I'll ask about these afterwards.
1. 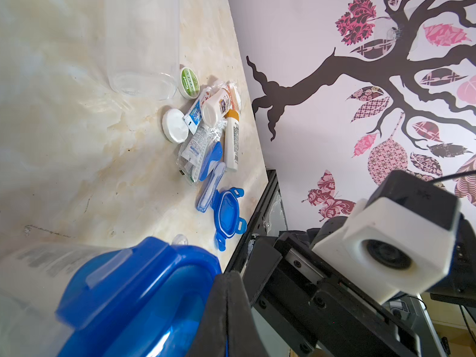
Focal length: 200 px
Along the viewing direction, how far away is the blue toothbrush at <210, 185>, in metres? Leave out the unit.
0.342
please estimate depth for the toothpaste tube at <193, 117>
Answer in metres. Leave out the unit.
0.306
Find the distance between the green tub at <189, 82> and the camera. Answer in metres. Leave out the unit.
0.315
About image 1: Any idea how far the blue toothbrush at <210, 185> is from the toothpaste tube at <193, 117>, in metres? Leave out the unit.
0.110
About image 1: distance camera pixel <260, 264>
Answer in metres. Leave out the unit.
0.154
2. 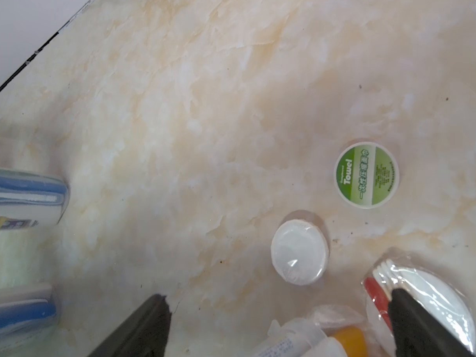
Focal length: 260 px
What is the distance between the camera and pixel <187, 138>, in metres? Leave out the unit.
0.308
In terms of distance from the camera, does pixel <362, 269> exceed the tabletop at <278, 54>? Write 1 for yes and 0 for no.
0
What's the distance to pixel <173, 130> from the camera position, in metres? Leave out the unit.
0.323
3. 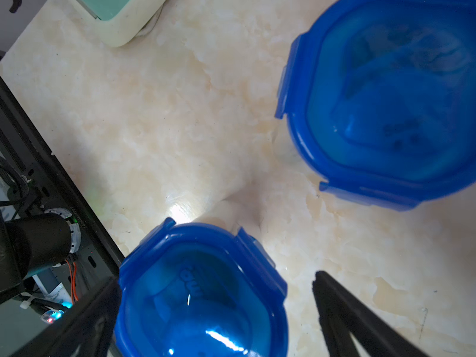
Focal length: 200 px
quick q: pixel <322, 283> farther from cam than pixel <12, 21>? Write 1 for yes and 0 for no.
0
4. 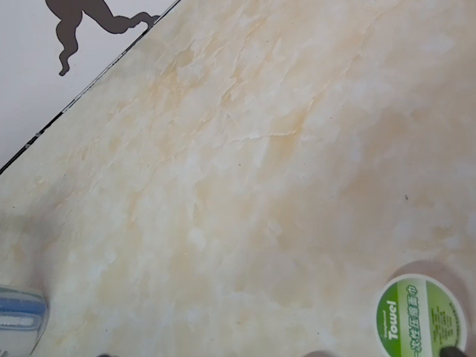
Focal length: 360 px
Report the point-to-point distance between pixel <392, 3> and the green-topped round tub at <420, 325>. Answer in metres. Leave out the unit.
0.216
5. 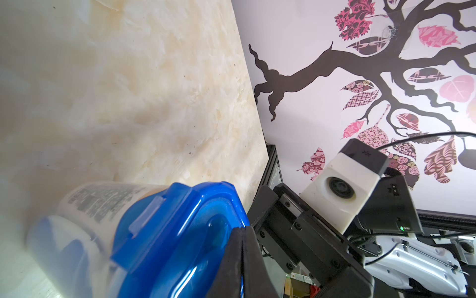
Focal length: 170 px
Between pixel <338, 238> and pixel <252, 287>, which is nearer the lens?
pixel <252, 287>
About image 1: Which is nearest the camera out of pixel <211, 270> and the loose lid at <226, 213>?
pixel <211, 270>
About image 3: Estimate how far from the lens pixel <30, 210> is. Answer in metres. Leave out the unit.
0.244
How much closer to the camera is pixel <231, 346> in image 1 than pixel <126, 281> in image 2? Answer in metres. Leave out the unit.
0.271
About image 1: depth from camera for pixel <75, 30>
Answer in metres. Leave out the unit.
0.173
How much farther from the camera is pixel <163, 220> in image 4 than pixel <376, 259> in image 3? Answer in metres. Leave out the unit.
0.130
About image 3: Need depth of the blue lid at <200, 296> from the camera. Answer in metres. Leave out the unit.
0.092
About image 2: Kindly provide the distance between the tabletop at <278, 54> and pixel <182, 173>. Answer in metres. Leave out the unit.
0.157
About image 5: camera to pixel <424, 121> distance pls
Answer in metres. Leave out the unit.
0.465
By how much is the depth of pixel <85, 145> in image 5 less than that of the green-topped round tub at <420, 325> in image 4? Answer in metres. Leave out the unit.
0.026
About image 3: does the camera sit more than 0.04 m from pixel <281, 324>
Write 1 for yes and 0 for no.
1
